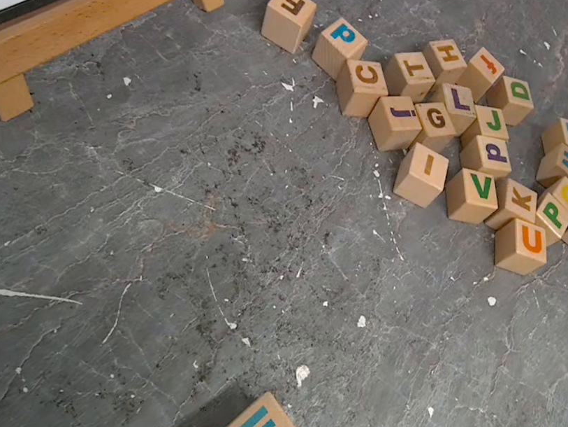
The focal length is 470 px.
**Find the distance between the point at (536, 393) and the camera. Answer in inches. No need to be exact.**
about 13 in

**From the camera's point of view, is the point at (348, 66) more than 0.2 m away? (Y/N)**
Y

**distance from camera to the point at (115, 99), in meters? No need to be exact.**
about 0.34 m

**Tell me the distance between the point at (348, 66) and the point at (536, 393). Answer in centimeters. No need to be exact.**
about 28 cm

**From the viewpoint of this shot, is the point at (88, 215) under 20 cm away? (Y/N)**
N

